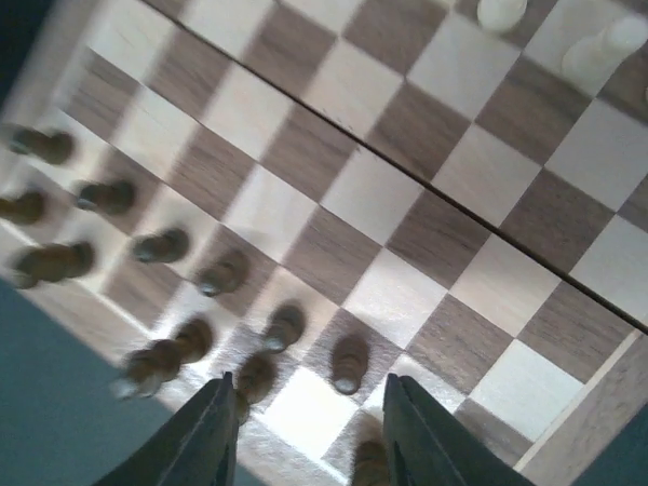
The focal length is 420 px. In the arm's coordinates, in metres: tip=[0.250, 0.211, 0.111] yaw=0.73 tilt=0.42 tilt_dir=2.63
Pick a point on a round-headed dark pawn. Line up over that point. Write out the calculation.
Round-headed dark pawn: pixel (166, 247)
Going straight down, the gripper lands at: (336, 321)
Error right in the image ≈ -0.065 m
Error up in the image ≈ 0.030 m
Image right, in the arm's axes = (cos(yaw), sin(yaw)) = (cos(0.73), sin(0.73)) = (0.745, 0.667)
Image up, in the arm's axes = (-sin(yaw), cos(yaw)) = (-0.667, 0.745)
Move = error right × image right + error up × image up = -0.065 × (0.745, 0.667) + 0.030 × (-0.667, 0.745) = (-0.068, -0.021) m
Goal = tip + move = (0.250, 0.211) + (-0.068, -0.021) = (0.182, 0.190) m
Length of the move = √((-0.068)² + (-0.021)²) = 0.071 m
Already lined up (within 0.02 m)? 0.071 ≥ 0.02, so no
